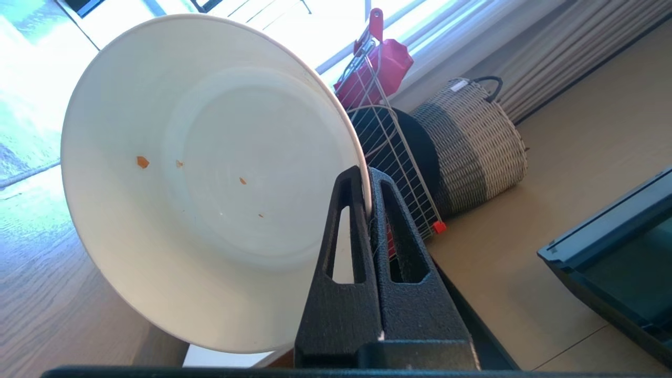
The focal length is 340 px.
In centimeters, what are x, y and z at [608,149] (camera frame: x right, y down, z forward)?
(74.5, -12.0, 92.8)

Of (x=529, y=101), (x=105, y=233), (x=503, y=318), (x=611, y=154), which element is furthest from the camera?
(x=529, y=101)

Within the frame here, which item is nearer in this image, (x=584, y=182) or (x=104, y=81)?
(x=104, y=81)

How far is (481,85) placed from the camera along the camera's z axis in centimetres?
107.4

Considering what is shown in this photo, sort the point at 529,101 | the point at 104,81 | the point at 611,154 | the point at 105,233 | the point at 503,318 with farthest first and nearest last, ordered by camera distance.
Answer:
the point at 529,101
the point at 611,154
the point at 503,318
the point at 105,233
the point at 104,81

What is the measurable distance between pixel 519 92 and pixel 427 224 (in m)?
0.564

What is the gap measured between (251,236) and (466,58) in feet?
3.640

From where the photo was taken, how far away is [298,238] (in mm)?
181

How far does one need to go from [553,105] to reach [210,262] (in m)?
1.365

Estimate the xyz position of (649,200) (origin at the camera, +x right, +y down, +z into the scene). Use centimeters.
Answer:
(62.5, 1.4, 67.9)

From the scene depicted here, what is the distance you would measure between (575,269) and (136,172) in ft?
2.515

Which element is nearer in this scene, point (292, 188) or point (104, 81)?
point (104, 81)

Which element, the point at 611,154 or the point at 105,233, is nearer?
the point at 105,233

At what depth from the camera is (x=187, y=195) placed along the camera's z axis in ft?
0.576

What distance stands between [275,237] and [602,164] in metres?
1.041

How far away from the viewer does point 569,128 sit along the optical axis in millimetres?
1075

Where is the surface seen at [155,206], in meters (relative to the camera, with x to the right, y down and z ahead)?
(-0.090, 0.007, 0.168)

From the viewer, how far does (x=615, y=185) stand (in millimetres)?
839

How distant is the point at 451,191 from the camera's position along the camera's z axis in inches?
39.16

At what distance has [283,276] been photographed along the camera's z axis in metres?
0.178

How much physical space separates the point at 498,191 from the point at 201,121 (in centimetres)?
103.4

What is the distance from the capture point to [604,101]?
106.7 centimetres

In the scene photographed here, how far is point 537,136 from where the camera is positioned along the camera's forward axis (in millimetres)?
1139
